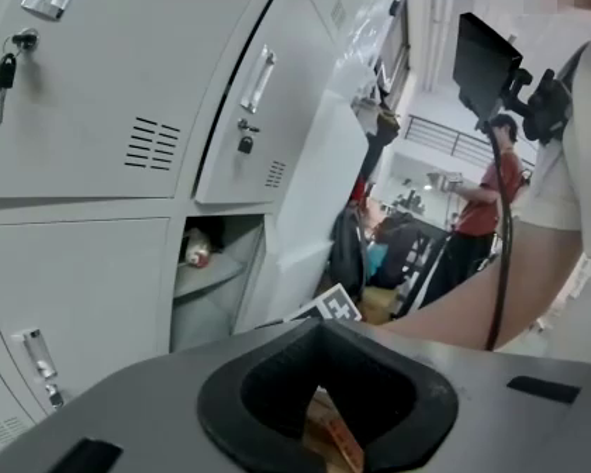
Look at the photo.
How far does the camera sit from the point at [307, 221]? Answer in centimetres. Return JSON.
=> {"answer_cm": 70.0}
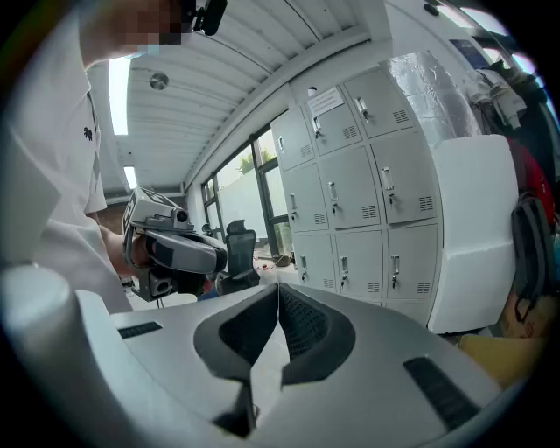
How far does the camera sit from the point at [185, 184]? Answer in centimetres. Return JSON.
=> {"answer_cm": 379.0}
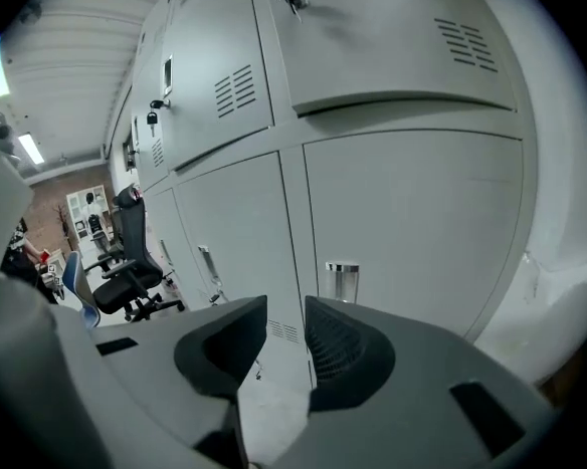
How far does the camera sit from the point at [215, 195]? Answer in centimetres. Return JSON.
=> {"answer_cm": 23.2}
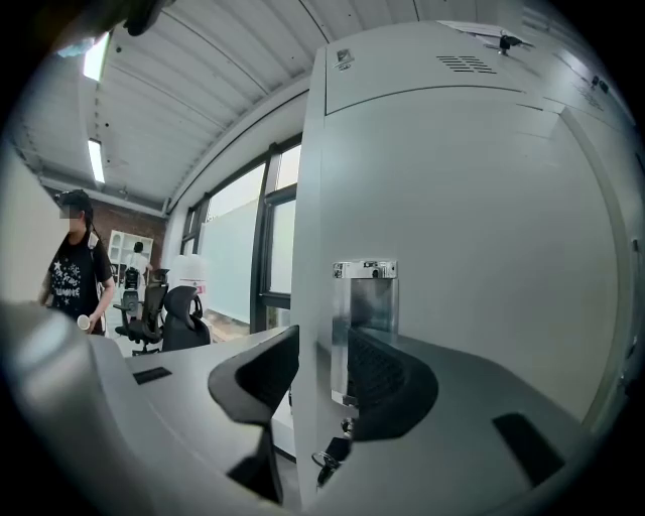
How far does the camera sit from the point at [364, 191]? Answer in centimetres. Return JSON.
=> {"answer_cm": 10.8}
